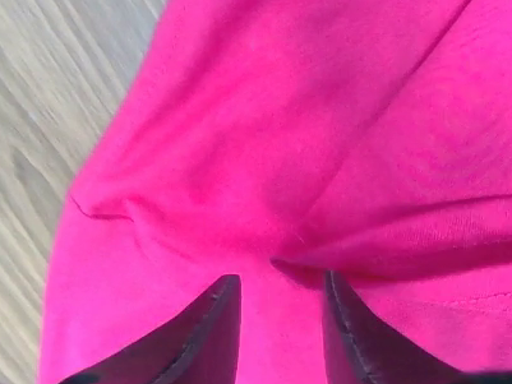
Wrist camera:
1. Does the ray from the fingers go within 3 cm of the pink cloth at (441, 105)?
Nope.
